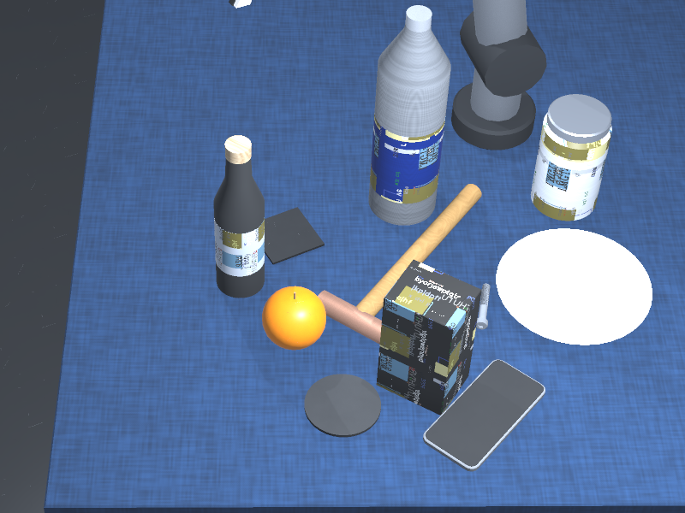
Query: checking depth order, the bottle seen at (408, 122) or the spot at pixel (49, 191) nearer the camera?
Result: The bottle seen at (408, 122)
Query: how far the coaster seen at (342, 405) from the hammer seen at (418, 250)
In m, please.
Result: Around 0.25 meters
Query: Checking: how far is the hammer seen at (418, 250) from my camera right now? In m, please.
Result: Around 1.95 meters
Query: Give me the range from the camera to the tile seen at (288, 236). In m, please.
Result: Around 1.99 meters
